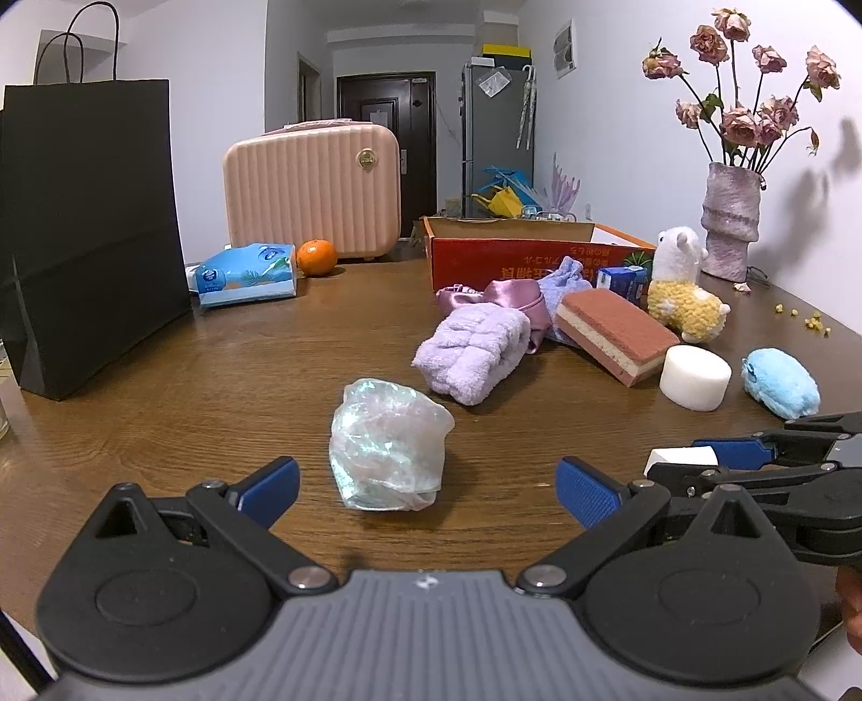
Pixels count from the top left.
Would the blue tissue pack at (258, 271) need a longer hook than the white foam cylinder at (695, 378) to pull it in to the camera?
yes
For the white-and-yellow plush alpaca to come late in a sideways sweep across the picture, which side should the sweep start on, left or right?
left
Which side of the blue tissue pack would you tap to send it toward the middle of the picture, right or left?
left
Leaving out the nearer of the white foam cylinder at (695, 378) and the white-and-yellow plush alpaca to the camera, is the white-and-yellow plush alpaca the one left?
yes
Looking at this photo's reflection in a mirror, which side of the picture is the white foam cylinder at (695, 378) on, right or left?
left
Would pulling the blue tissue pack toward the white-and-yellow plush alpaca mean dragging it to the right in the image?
yes
